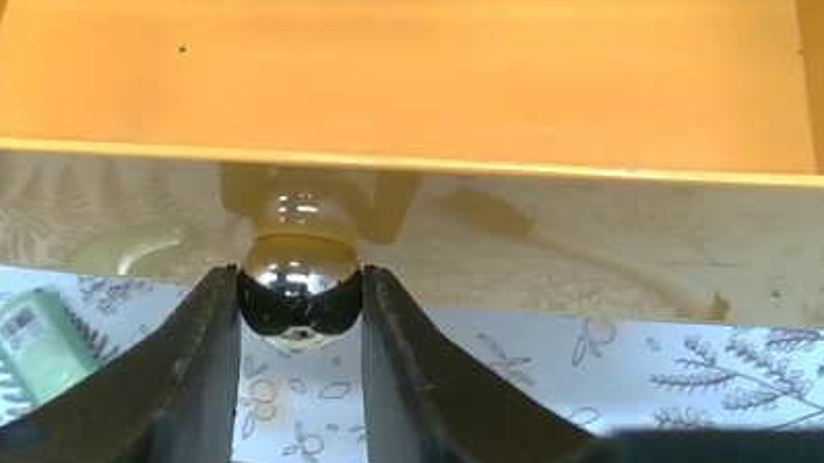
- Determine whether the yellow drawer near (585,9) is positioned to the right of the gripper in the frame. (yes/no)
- yes
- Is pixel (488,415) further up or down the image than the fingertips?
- In the image, pixel (488,415) appears further down.
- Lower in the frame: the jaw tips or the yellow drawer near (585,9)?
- The jaw tips are lower in the frame.
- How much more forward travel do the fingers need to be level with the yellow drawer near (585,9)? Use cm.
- Approx. 8.0 centimeters.
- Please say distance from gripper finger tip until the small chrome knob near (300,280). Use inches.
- 0.5 inches in a straight line.
